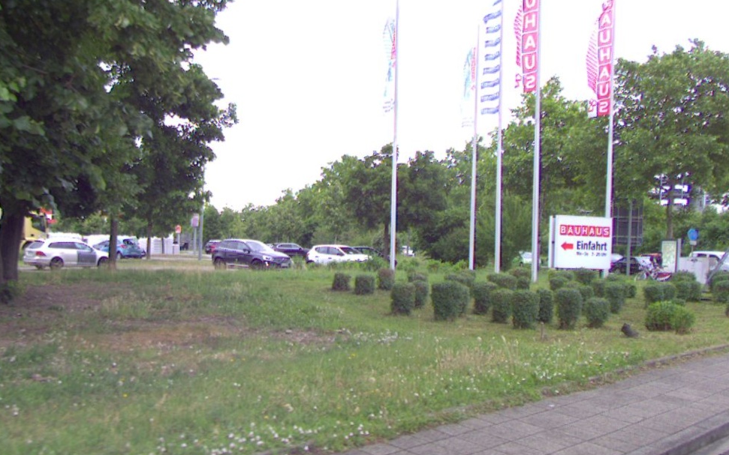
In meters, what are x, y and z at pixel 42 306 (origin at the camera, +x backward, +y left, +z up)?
(-14.29, 6.53, -1.54)

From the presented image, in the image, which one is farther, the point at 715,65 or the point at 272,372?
the point at 715,65

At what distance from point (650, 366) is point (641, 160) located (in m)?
36.8

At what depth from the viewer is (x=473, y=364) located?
7951 millimetres

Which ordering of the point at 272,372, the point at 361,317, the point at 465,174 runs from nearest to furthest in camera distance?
the point at 272,372, the point at 361,317, the point at 465,174

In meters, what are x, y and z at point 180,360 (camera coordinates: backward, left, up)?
(-8.35, 2.12, -1.49)

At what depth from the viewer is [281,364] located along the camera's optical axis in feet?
26.2

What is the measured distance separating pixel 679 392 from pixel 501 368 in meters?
1.75

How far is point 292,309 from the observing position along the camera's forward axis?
14.6m

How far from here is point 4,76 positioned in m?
7.48

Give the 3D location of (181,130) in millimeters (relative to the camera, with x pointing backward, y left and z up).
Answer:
(-25727, 6464, 3321)

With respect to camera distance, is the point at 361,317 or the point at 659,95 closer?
the point at 361,317

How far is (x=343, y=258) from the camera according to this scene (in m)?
39.3

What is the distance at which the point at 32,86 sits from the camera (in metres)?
7.75

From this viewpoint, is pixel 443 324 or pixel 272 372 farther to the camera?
pixel 443 324

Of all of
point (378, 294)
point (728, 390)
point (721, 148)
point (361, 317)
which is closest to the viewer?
point (728, 390)

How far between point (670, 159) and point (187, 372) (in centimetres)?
3917

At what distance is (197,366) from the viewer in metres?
8.14

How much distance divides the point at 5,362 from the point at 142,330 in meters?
3.89

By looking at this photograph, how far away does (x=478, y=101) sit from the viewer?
37.3 meters

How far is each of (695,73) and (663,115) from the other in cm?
358

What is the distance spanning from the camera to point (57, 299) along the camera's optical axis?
15614 mm

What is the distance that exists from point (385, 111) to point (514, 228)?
17.0 metres
